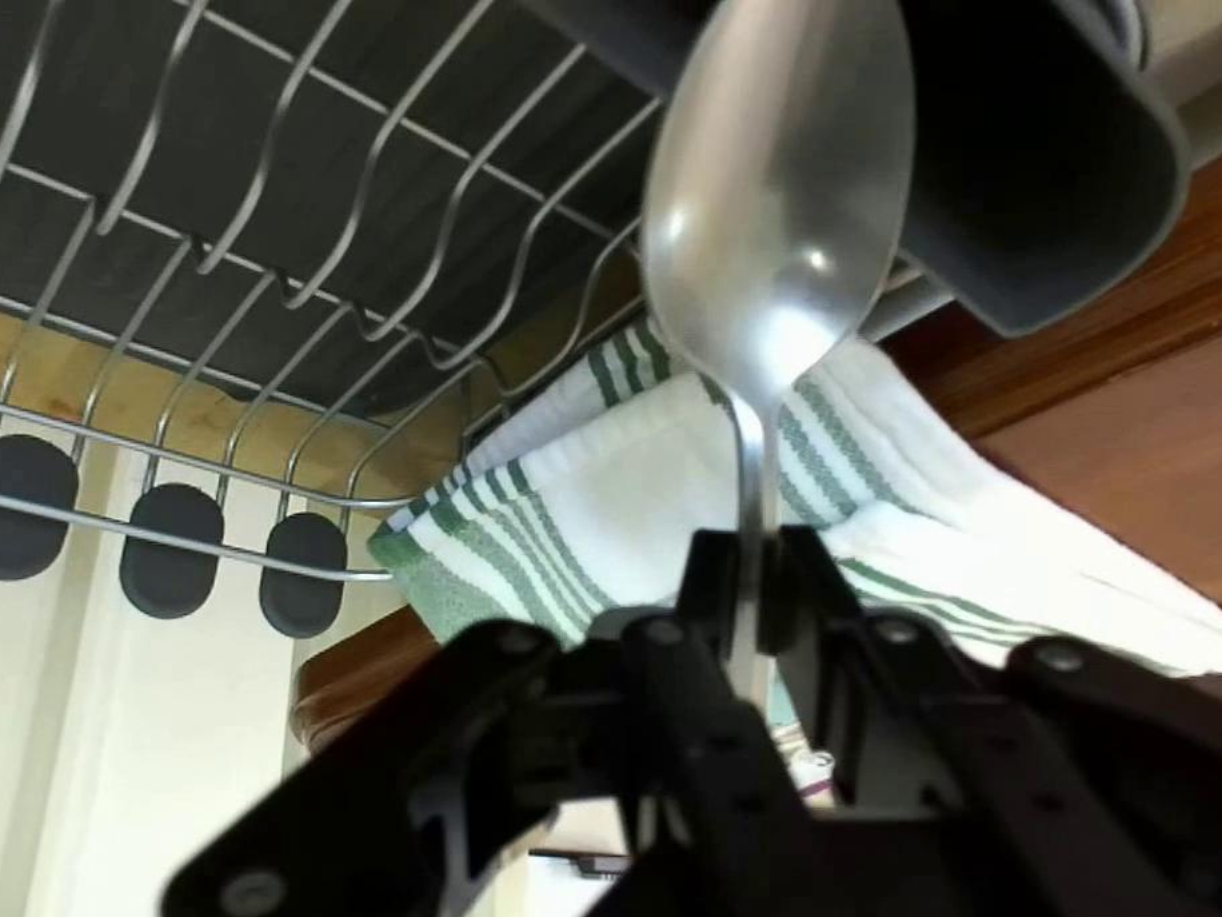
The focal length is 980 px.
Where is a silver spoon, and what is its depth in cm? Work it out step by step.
Position in the image: (778, 184)
Edge pixels: (642, 232), (880, 285)
Size in pixels = sqrt((880 - 642)**2 + (285 - 232)**2) = 244 px
Physical size ~ 4.1 cm
Depth = focal length * physical size / size in pixels = 980 * 4.1 / 244 = 16.5 cm
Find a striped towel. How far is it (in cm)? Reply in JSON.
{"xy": [540, 542], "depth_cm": 37.1}
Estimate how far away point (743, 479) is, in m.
0.168
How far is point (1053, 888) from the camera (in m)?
0.075
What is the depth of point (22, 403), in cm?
41.3
